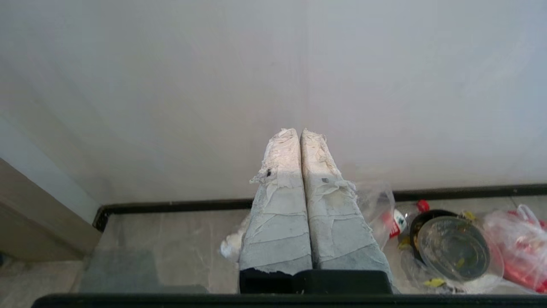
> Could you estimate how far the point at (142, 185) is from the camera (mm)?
About 775 mm
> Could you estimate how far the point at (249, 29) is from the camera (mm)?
About 431 mm
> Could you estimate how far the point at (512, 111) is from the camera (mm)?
About 563 mm
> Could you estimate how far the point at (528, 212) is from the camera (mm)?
About 691 mm
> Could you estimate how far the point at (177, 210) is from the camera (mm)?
About 865 mm
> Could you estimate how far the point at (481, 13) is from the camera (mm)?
About 413 mm
